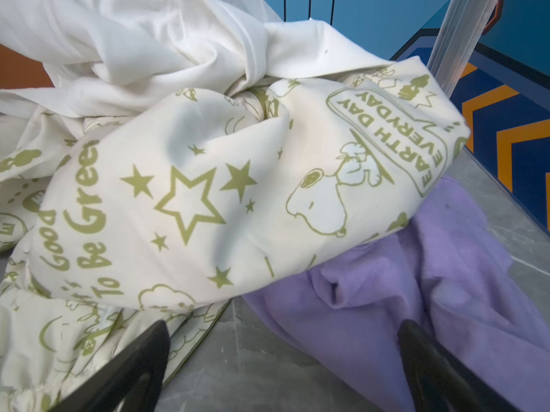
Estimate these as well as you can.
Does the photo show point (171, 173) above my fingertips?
Yes.
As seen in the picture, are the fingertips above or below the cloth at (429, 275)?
Below.
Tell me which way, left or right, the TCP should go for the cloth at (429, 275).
Right.
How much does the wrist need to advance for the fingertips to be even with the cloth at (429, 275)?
~40mm.
